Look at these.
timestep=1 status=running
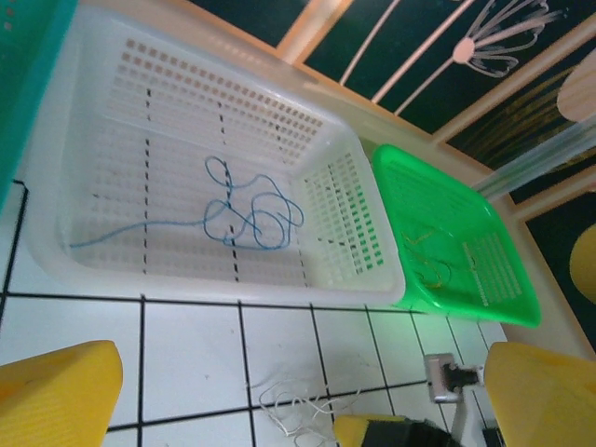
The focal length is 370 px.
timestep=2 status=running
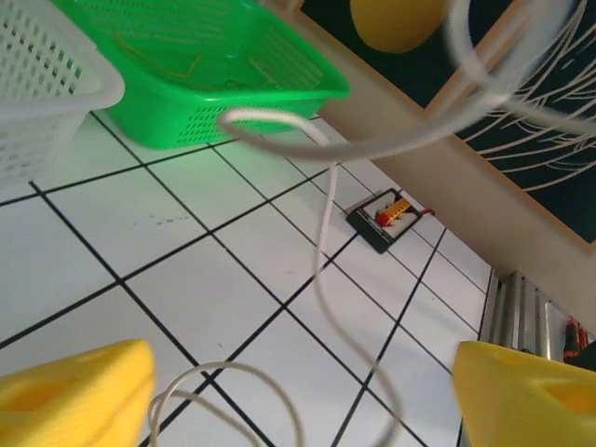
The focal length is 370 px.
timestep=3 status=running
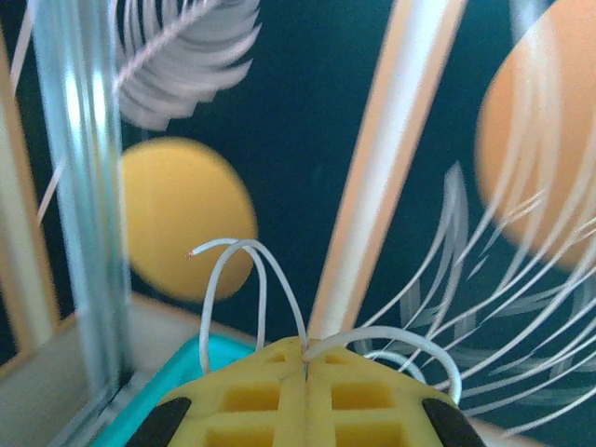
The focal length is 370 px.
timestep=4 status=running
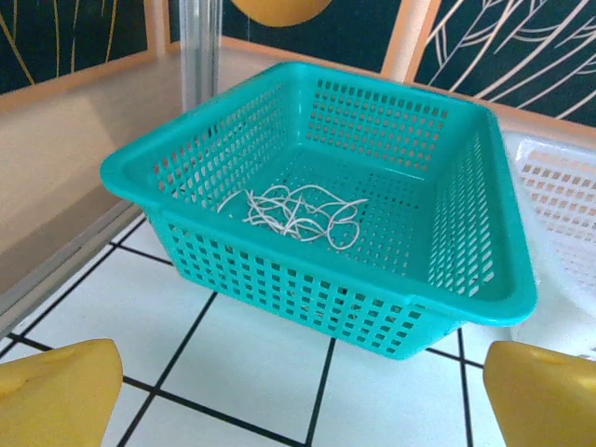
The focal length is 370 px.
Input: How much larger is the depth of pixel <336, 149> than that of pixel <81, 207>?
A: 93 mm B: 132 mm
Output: B
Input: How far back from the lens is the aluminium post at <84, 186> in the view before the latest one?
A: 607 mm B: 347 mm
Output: B
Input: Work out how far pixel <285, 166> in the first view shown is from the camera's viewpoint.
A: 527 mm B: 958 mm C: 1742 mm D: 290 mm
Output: A
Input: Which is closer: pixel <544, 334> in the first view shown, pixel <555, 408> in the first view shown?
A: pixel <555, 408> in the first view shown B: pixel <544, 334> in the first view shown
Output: A
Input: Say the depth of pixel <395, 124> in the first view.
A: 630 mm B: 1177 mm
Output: A
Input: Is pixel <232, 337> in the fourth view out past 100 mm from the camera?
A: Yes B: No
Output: A
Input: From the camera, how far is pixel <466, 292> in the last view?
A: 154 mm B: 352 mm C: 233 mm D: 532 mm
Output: C
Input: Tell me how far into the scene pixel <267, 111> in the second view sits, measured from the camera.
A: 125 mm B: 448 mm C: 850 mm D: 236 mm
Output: B
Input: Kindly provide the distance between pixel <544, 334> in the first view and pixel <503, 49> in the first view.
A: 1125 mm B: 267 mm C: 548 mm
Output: C
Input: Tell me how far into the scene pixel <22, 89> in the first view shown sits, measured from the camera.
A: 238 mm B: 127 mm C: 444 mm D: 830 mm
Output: A
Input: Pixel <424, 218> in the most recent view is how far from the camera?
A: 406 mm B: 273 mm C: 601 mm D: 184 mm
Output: A
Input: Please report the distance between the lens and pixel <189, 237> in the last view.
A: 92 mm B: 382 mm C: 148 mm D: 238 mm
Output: D
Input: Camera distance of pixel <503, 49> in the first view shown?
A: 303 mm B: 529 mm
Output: B
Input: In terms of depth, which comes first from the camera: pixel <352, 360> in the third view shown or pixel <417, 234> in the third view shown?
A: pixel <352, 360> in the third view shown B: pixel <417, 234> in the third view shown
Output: A
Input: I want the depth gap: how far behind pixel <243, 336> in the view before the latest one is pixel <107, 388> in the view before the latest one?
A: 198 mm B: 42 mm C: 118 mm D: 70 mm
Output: D
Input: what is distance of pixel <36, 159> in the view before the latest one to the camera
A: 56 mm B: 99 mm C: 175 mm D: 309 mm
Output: D
